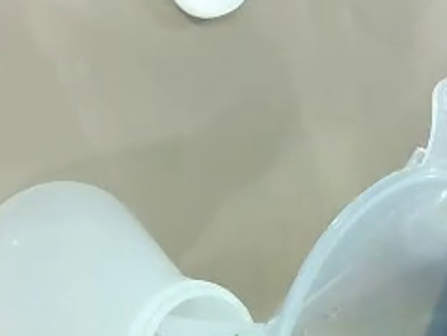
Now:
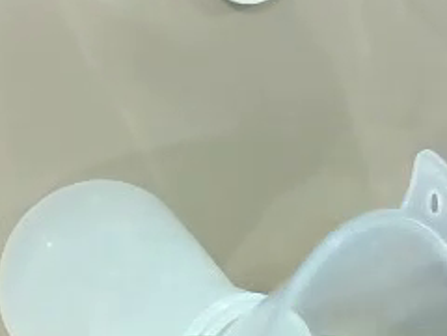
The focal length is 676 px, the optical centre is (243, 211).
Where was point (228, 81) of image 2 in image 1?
[185, 89]
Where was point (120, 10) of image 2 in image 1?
[85, 22]
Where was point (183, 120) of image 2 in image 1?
[142, 126]
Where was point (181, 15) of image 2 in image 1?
[142, 28]
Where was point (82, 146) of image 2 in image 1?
[48, 149]
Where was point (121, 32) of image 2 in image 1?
[86, 43]
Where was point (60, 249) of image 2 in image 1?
[26, 245]
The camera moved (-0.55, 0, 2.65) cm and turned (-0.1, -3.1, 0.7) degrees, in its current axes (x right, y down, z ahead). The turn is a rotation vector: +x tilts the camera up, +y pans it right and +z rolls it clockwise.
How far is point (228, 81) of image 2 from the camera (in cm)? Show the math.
In image 1: (185, 89)
Lens distortion: small
Without the rotation = (185, 89) rotated by (0.1, 3.1, -0.7) degrees = (220, 89)
Disparity in x = 220 − 228 = -8 px, too small to triangulate
Depth by eye ≈ 37.7 cm
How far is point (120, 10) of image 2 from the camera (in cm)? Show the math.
In image 1: (85, 22)
Lens distortion: too large to triangulate
Depth by eye ≈ 34.3 cm
